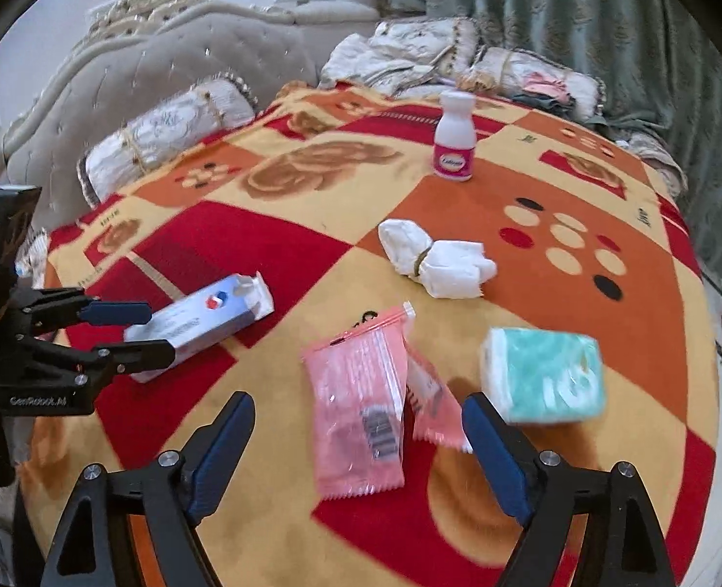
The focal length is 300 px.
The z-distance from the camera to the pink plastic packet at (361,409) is 14.6 cm.
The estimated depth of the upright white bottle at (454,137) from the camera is 30.0 cm.
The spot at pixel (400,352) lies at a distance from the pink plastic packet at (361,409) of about 3.6 cm.
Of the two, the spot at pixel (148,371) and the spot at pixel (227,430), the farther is the spot at pixel (148,371).
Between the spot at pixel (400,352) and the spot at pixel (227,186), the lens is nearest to the spot at pixel (400,352).
